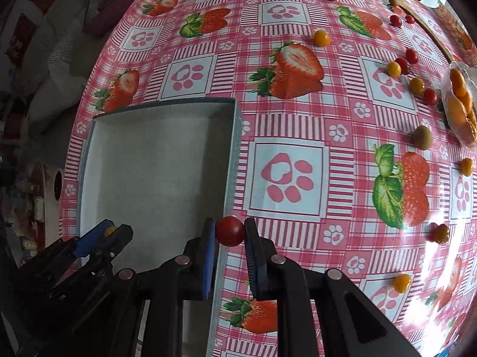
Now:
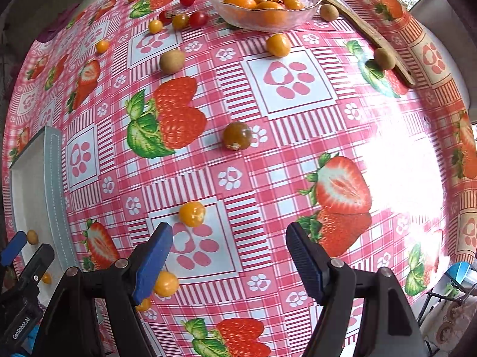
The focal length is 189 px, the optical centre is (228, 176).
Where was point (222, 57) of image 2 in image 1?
[442, 155]
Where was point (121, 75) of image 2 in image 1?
[362, 102]
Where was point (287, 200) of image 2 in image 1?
[434, 279]
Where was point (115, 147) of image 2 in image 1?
[356, 194]
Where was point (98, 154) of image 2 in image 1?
[327, 191]
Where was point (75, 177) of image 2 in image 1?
[273, 201]
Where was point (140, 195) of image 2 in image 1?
[368, 257]
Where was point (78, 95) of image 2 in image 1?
[281, 79]
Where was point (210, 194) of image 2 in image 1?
[412, 269]
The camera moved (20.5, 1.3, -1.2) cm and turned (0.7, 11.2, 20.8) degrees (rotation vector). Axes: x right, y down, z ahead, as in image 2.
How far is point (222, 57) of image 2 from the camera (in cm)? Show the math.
Match in image 1: (442, 155)
Lens distortion: too large to triangulate
Depth by eye ≈ 16.1 cm
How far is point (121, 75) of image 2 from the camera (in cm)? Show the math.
Match in image 1: (362, 102)
Lens distortion: too large to triangulate
Depth by eye ≈ 18.0 cm
